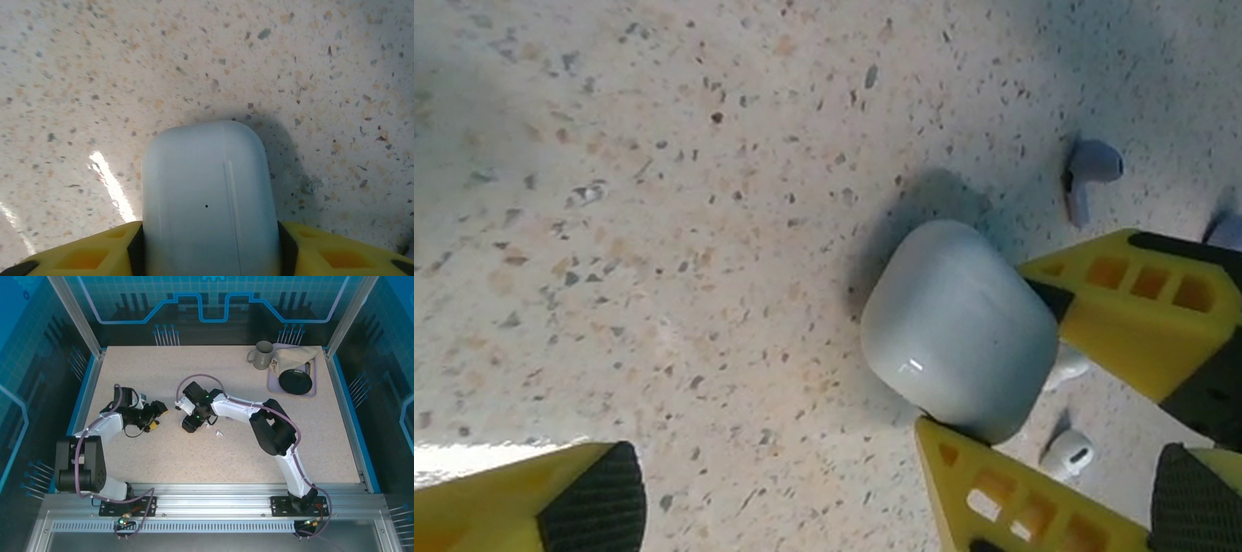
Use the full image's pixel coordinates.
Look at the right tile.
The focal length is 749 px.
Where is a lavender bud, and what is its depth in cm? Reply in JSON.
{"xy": [1093, 162], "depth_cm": 24.1}
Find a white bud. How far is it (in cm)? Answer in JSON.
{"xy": [1067, 453], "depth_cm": 29.5}
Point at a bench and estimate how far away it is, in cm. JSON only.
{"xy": [560, 39], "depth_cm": 12.0}
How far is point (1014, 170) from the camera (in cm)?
22.5
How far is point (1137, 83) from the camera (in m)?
0.267
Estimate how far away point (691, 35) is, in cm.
13.6
